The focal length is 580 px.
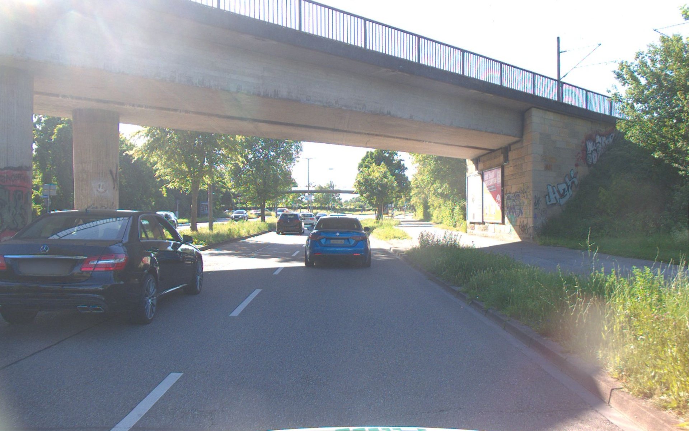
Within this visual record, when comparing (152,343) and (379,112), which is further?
(379,112)

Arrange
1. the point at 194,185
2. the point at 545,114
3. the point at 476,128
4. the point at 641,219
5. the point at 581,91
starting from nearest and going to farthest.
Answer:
the point at 641,219
the point at 476,128
the point at 545,114
the point at 581,91
the point at 194,185

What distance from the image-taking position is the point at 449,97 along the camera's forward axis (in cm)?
2187

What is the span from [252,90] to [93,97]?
442 cm

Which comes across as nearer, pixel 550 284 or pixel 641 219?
pixel 550 284

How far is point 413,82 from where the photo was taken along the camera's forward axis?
65.4 ft

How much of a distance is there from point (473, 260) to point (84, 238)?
7856mm

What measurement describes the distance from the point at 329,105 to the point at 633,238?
10.3 m

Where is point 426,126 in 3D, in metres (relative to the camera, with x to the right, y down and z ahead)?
(2.92, -3.12, 22.11)

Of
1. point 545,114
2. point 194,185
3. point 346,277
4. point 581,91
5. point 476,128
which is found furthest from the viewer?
point 194,185

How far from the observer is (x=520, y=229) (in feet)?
86.6

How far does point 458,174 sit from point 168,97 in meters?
28.2

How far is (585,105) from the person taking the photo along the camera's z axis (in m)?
27.6

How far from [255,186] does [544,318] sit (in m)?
49.3

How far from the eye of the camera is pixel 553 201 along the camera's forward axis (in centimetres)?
2569

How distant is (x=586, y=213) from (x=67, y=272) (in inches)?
933

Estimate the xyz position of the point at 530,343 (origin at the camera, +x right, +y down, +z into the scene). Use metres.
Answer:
(2.14, 1.48, 6.84)

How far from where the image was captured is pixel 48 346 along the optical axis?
6492 mm

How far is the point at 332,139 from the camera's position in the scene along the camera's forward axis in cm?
2616

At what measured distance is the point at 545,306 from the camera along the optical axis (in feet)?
24.7

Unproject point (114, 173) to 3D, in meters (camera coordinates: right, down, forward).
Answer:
(-7.51, -1.17, 18.49)

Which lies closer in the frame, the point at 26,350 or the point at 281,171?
the point at 26,350

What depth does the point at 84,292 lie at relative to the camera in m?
5.88
